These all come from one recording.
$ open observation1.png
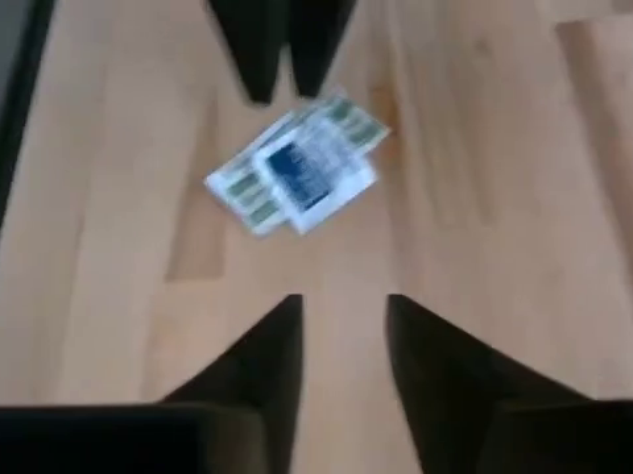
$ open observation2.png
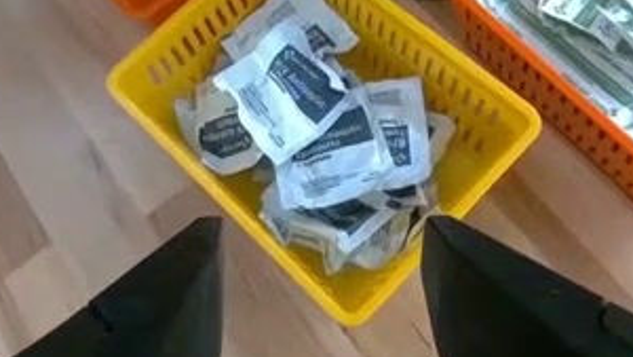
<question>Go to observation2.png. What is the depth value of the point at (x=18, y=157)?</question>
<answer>351 mm</answer>
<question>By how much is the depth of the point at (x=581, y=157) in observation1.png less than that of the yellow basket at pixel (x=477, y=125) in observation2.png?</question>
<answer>94 mm</answer>
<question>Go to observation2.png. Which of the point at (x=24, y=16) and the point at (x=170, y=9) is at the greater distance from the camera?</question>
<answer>the point at (x=24, y=16)</answer>
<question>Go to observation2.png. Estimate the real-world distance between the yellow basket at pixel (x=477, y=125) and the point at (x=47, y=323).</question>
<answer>220 mm</answer>
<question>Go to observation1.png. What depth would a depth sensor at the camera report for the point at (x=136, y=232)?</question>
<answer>228 mm</answer>
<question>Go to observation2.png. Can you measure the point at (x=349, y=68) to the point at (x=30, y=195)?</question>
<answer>176 mm</answer>
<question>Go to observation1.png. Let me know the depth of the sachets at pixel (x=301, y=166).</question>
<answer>223 mm</answer>
